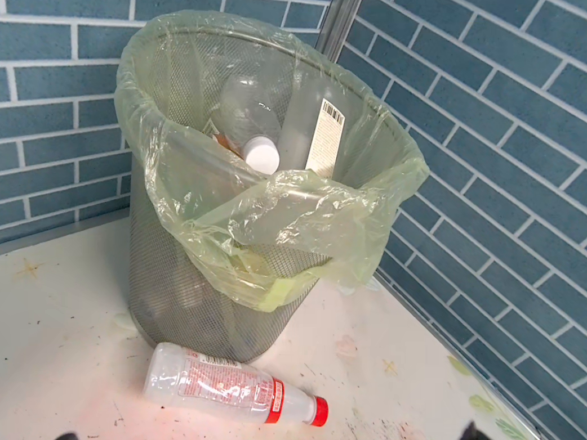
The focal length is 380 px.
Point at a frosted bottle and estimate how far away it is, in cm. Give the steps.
Pixel: (226, 388)
Endpoints: (148, 368), (325, 419)
Span in the image = √((325 - 148)² + (419 - 368)²) = 184 px
Actual span ≈ 20.7 cm
Distance = focal length × actual span / span in the image = 380 × 20.7 / 184 = 42.8 cm
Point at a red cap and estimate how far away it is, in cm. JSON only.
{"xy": [320, 402], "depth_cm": 44.3}
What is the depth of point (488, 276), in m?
0.600
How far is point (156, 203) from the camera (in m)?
0.253
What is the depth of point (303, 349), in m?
0.521
